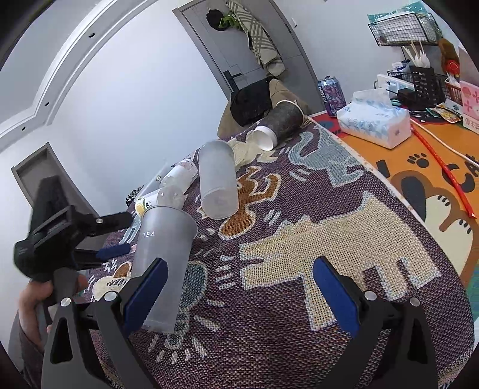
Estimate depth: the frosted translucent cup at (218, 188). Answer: 26.1cm.
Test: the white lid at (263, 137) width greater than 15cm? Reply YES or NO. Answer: NO.
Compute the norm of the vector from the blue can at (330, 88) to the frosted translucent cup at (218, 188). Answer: 39.8cm.
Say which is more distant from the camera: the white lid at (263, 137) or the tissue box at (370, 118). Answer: The white lid.
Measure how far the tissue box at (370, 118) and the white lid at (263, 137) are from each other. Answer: 23.8cm.
